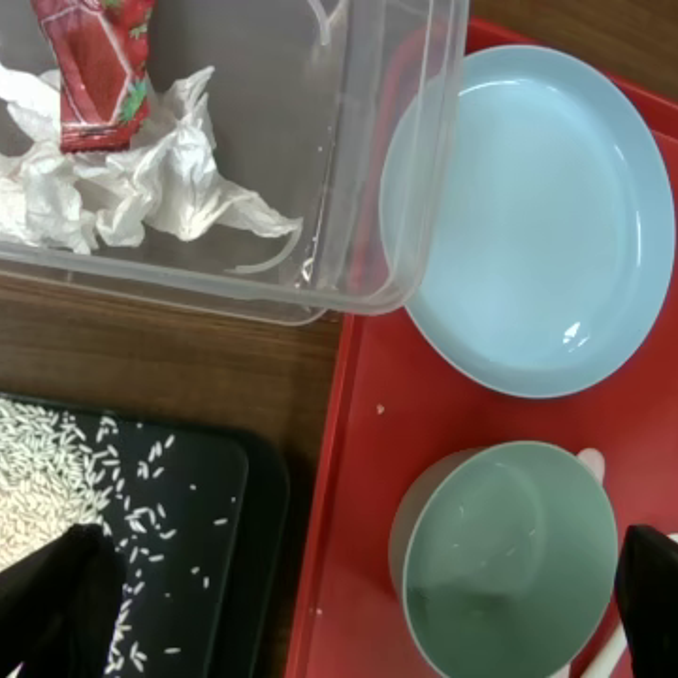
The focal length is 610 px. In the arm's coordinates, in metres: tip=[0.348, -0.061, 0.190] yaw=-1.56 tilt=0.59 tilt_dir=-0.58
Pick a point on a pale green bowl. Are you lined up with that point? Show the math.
Pale green bowl: at (505, 547)
Where the gripper would land: (217, 421)
Error right in the image ~ 0.154 m
Error up in the image ~ -0.074 m
Image right, in the arm's axes = (cos(yaw), sin(yaw)) = (cos(-1.56), sin(-1.56)) = (0.011, -1.000)
Image up, in the arm's axes = (-sin(yaw), cos(yaw)) = (1.000, 0.011)
Move = error right * image right + error up * image up = 0.154 * (0.011, -1.000) + (-0.074) * (1.000, 0.011) = (-0.072, -0.155) m
Target = tip + move = (0.348, -0.061) + (-0.072, -0.155) = (0.276, -0.216) m
Length of the move = sqrt((-0.072)**2 + (-0.155)**2) = 0.171 m
Lined up (within 0.02 m)? 0.171 >= 0.02, so no
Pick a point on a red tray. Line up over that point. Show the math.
Red tray: at (673, 420)
Where the gripper would land: (217, 421)
Error right in the image ~ 0.279 m
Error up in the image ~ -0.009 m
Image right, in the arm's axes = (cos(yaw), sin(yaw)) = (cos(-1.56), sin(-1.56)) = (0.011, -1.000)
Image up, in the arm's axes = (-sin(yaw), cos(yaw)) = (1.000, 0.011)
Move = error right * image right + error up * image up = 0.279 * (0.011, -1.000) + (-0.009) * (1.000, 0.011) = (-0.006, -0.279) m
Target = tip + move = (0.348, -0.061) + (-0.006, -0.279) = (0.342, -0.340) m
Length of the move = sqrt((-0.006)**2 + (-0.279)**2) = 0.279 m
Lined up before the move (within 0.02 m)? 0.279 >= 0.02, so no
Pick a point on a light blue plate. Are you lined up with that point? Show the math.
Light blue plate: at (533, 304)
Where the gripper would land: (217, 421)
Error right in the image ~ 0.171 m
Error up in the image ~ 0.060 m
Image right, in the arm's axes = (cos(yaw), sin(yaw)) = (cos(-1.56), sin(-1.56)) = (0.011, -1.000)
Image up, in the arm's axes = (-sin(yaw), cos(yaw)) = (1.000, 0.011)
Move = error right * image right + error up * image up = 0.171 * (0.011, -1.000) + 0.060 * (1.000, 0.011) = (0.062, -0.170) m
Target = tip + move = (0.348, -0.061) + (0.062, -0.170) = (0.410, -0.231) m
Length of the move = sqrt(0.062**2 + (-0.170)**2) = 0.181 m
Lined up (within 0.02 m)? 0.181 >= 0.02, so no
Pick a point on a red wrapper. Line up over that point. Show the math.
Red wrapper: at (95, 29)
Where the gripper would land: (217, 421)
Error right in the image ~ -0.051 m
Error up in the image ~ 0.152 m
Image right, in the arm's axes = (cos(yaw), sin(yaw)) = (cos(-1.56), sin(-1.56)) = (0.011, -1.000)
Image up, in the arm's axes = (-sin(yaw), cos(yaw)) = (1.000, 0.011)
Move = error right * image right + error up * image up = -0.051 * (0.011, -1.000) + 0.152 * (1.000, 0.011) = (0.151, 0.053) m
Target = tip + move = (0.348, -0.061) + (0.151, 0.053) = (0.499, -0.008) m
Length of the move = sqrt(0.151**2 + 0.053**2) = 0.160 m
Lined up before the move (within 0.02 m)? 0.160 >= 0.02, so no
